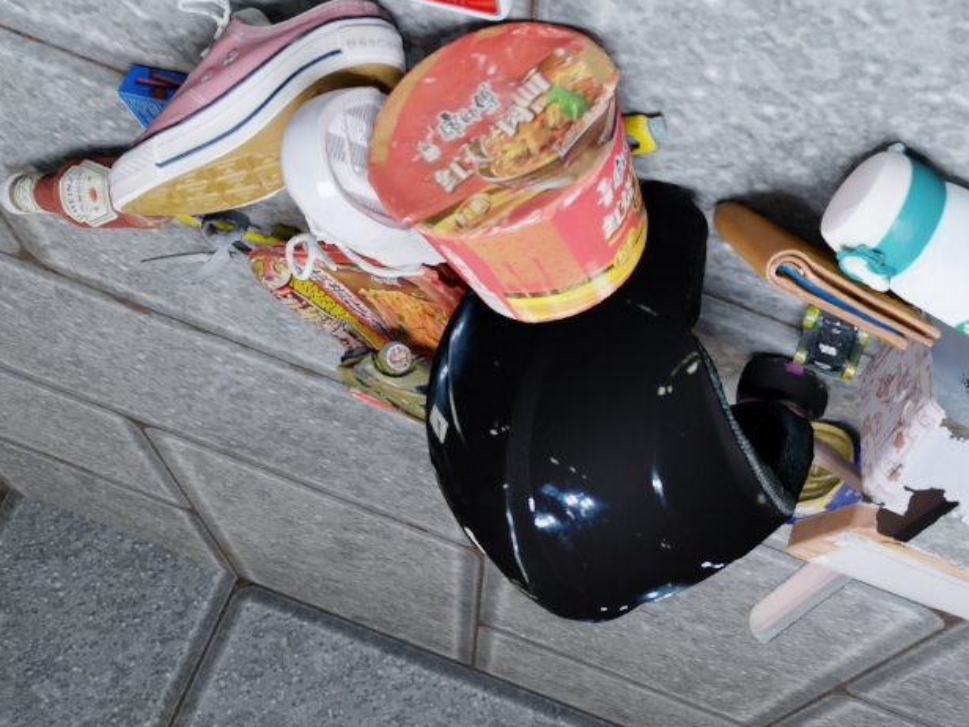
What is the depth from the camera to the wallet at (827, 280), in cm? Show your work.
Opposite edges: (713, 215), (933, 344)
Real span parallel to the image plane ≈ 14.3 cm
Apparent span = sqrt((933 - 713)^2 + (344 - 215)^2) = 255 px
Focal length ≈ 1440 px
Distance = focal length * real span / apparent span = 1440 * 14.3 / 255 = 80.8 cm
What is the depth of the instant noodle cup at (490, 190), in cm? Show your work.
Opposite edges: (522, 20), (522, 322)
Real span parallel to the image plane ≈ 16.2 cm
Apparent span = 322 - 20 = 302 px
Distance = focal length * real span / apparent span = 1440 * 16.2 / 302 = 77.2 cm
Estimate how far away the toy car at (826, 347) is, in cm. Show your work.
Opposite edges: (800, 332), (863, 354)
Real span parallel to the image plane ≈ 4.3 cm
Apparent span = sqrt((863 - 800)^2 + (354 - 332)^2) = 67 px
Distance = focal length * real span / apparent span = 1440 * 4.3 / 67 = 92.4 cm
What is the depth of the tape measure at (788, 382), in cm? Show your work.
Opposite edges: (739, 378), (828, 398)
Real span parallel to the image plane ≈ 6.6 cm
Apparent span = sqrt((828 - 739)^2 + (398 - 378)^2) = 91 px
Distance = focal length * real span / apparent span = 1440 * 6.6 / 91 = 104.4 cm
